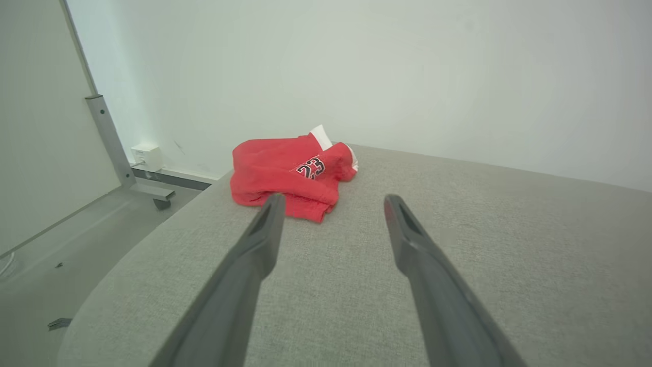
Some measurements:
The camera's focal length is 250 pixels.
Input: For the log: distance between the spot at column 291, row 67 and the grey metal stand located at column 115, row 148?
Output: 25.7in
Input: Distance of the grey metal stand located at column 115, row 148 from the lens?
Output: 31.3in
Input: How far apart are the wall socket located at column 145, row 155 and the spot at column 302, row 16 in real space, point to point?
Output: 30.7in
